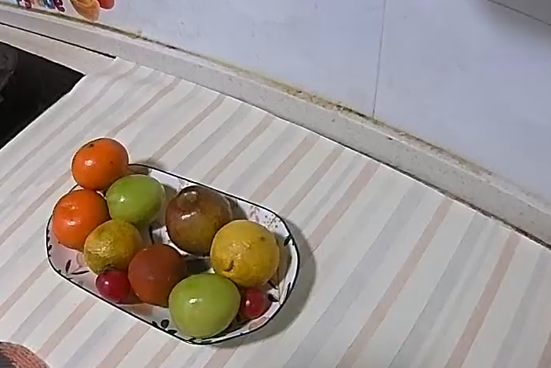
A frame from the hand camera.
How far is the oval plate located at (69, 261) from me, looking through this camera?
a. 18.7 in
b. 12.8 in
a
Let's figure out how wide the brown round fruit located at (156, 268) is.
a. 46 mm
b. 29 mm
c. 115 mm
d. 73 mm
a
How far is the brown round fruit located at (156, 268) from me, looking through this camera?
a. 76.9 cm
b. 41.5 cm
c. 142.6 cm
b
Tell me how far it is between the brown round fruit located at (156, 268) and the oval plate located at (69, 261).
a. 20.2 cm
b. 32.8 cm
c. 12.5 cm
c
